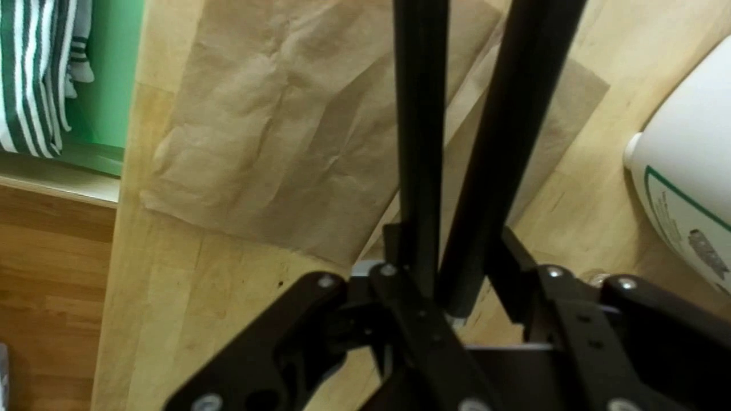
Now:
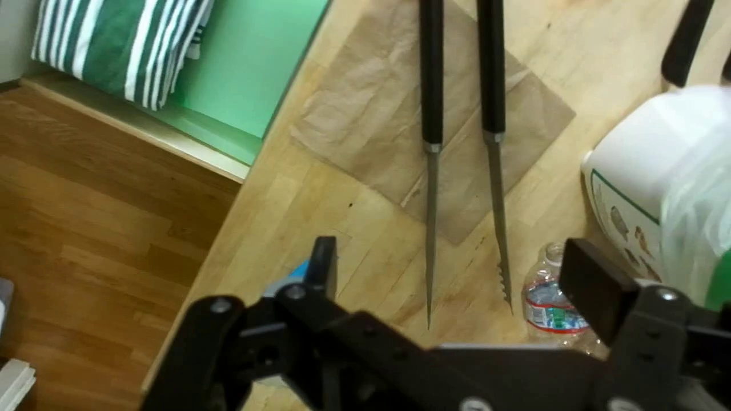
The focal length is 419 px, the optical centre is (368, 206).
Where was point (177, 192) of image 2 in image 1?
hidden
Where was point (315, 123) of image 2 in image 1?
[182, 180]
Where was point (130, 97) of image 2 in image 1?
[12, 149]
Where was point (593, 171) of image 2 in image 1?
[647, 170]
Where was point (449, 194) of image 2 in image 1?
hidden
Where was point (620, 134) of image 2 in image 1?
[689, 105]
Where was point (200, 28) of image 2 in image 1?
[80, 41]
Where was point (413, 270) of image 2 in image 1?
hidden
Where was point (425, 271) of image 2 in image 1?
hidden
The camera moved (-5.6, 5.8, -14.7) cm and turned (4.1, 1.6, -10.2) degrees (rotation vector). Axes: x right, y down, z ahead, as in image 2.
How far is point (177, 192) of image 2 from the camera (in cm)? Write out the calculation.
In image 1: hidden, so can't triangulate
Depth ~ 138.8 cm
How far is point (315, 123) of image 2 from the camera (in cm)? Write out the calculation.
In image 1: (182, 180)
Lens distortion: small
Without the rotation = (182, 180) rotated by (-4.1, -1.6, 10.2) degrees = (174, 176)
Disparity in x = 174 - 315 = -141 px
Pixels from centre = 174 - 368 = -194 px
Depth = (focal length * move right - pixels from centre * move ahead) / disparity = (419 * (-5.6) - (-194) * (-14.7)) / (-141) = (-2346.4 - 2851.8) / (-141) = -5198.2 / (-141) = 36.9 cm
